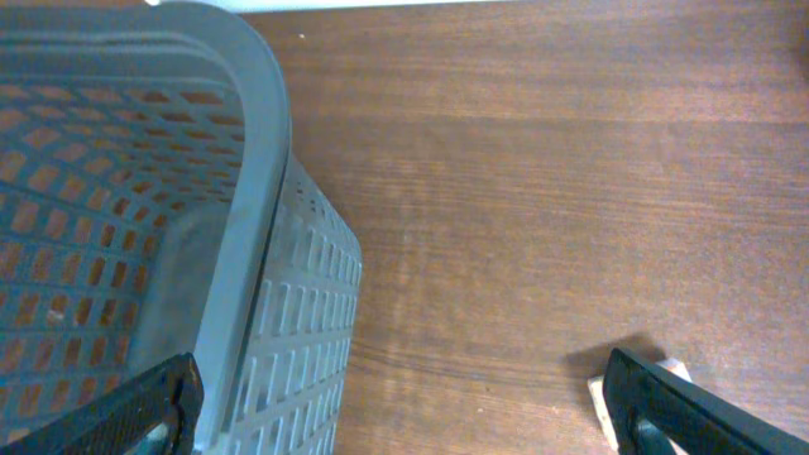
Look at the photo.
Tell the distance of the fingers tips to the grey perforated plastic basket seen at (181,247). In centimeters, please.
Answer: approx. 43.5cm
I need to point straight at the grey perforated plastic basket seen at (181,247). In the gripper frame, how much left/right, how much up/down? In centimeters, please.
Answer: left 25.0cm, down 14.5cm
